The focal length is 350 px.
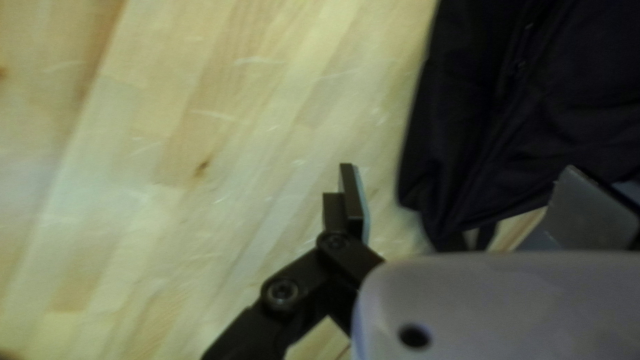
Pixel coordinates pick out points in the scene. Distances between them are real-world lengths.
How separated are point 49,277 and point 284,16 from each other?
269 millimetres

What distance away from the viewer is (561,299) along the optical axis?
0.074 metres

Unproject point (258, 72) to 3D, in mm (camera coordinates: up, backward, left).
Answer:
(76, -260, 40)

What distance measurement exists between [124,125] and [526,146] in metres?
0.372

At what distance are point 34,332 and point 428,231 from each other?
0.381m

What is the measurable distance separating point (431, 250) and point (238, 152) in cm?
34.3

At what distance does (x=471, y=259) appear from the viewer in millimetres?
90

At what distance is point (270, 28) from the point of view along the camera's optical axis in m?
0.247

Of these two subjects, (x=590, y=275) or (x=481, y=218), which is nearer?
(x=590, y=275)

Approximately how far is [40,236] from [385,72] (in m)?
0.300

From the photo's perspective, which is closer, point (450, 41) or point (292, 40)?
point (292, 40)

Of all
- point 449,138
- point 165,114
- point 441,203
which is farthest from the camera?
point 441,203

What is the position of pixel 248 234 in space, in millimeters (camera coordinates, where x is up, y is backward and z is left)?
(-58, -341, 63)

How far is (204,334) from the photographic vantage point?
1.287 feet

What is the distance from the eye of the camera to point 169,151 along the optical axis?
0.862 ft

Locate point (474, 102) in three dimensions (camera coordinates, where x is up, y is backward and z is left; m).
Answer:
(0.067, -0.327, -0.151)

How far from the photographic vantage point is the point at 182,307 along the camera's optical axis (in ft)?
1.161

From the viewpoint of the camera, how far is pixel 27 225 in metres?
0.246

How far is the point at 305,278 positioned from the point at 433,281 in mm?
39

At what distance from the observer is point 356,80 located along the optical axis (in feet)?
0.986

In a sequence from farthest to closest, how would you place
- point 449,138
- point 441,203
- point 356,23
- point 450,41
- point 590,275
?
1. point 441,203
2. point 449,138
3. point 450,41
4. point 356,23
5. point 590,275

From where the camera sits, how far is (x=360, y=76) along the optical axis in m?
0.301

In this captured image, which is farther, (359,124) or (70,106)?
(359,124)
